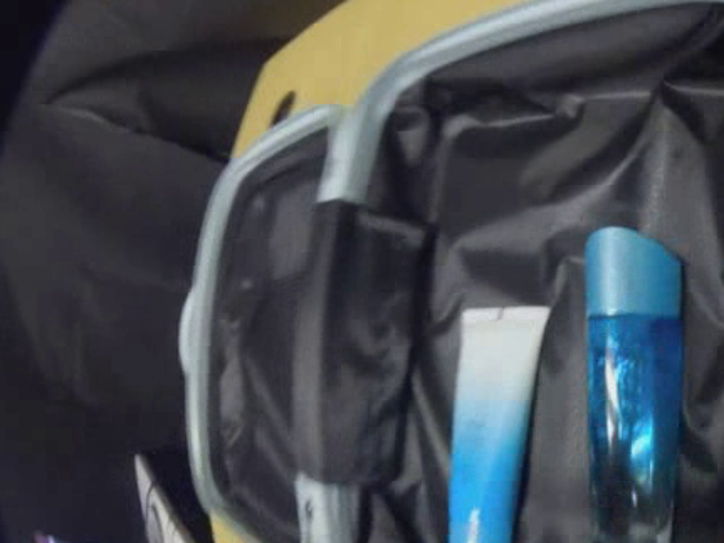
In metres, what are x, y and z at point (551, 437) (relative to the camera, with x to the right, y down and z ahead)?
(0.081, 0.084, 0.214)

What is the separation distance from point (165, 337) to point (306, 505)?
59.3 centimetres

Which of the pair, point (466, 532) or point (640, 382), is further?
point (466, 532)

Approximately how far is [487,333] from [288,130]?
0.263 metres

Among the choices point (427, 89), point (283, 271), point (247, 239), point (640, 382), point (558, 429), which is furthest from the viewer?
point (247, 239)

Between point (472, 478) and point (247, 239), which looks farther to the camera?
point (247, 239)

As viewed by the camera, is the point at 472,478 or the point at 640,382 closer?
the point at 640,382

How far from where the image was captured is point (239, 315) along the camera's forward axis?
0.450 meters

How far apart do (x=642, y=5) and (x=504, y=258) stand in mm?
151

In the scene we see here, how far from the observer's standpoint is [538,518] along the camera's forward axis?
0.696ft

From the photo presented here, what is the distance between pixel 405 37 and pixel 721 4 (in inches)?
11.95

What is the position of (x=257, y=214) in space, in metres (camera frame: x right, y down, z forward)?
(-0.095, -0.056, 0.459)

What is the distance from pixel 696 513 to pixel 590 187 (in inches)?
6.58

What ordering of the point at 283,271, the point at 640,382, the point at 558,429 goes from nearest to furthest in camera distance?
the point at 640,382 < the point at 558,429 < the point at 283,271

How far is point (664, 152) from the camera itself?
19.2 centimetres

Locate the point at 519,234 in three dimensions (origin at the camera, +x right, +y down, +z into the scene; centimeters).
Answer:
(7.6, -2.1, 25.0)

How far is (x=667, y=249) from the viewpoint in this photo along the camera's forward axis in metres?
0.179

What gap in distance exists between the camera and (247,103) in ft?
2.289

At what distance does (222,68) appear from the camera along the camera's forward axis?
2.088ft

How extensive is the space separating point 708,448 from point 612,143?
0.519 ft

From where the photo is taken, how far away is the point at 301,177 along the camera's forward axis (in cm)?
40.7

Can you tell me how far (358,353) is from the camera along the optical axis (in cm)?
28.0

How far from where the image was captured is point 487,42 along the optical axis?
0.249 m
